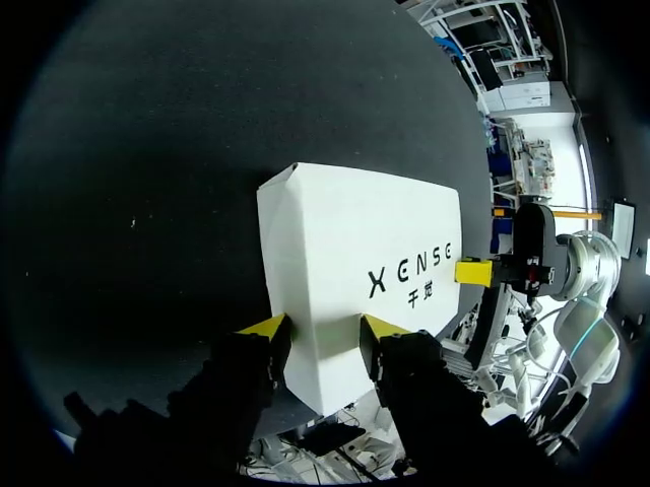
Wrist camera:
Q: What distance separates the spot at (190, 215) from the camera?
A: 92mm.
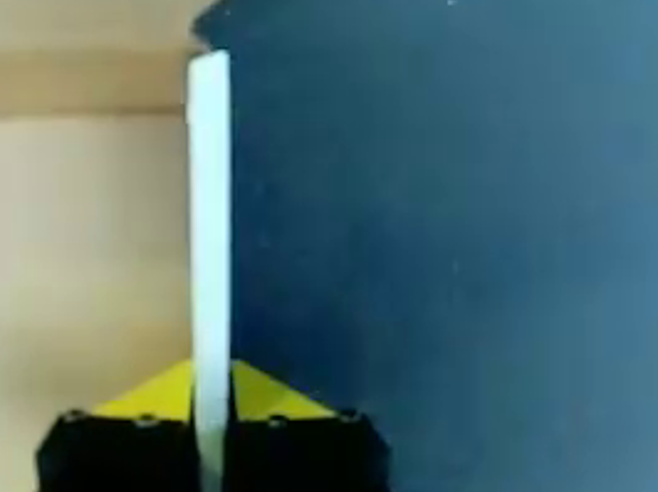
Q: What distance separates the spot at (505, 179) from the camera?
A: 137mm.
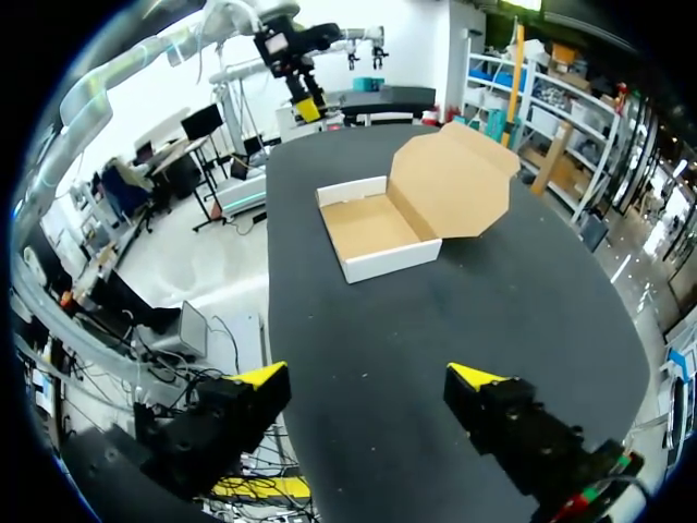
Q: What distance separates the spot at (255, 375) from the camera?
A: 86mm.
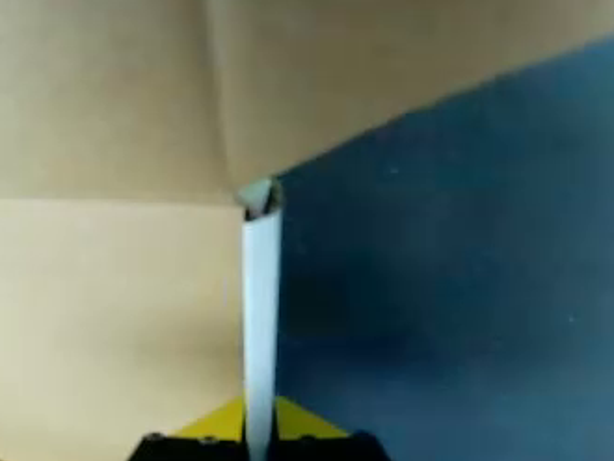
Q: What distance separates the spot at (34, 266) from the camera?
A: 100mm.
